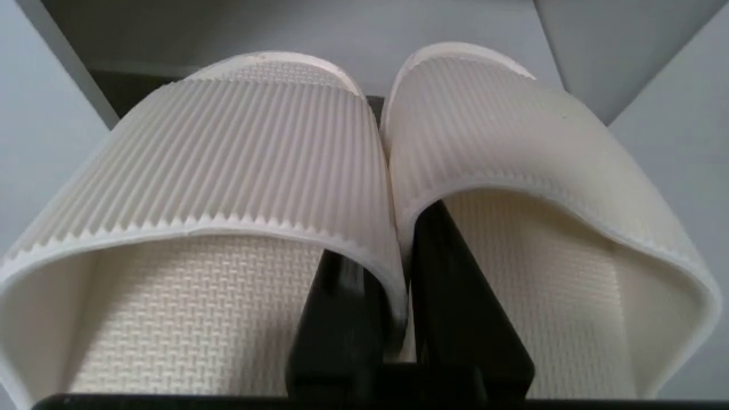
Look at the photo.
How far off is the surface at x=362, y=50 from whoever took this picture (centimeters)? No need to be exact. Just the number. 26
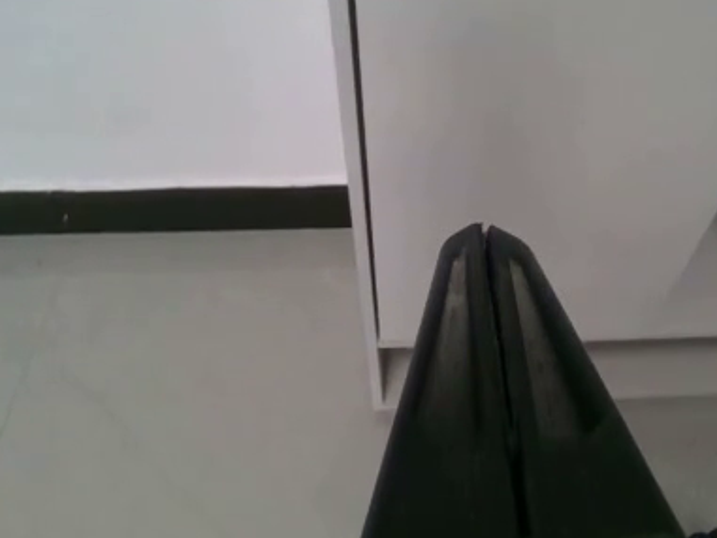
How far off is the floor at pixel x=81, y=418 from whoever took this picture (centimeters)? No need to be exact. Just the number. 73
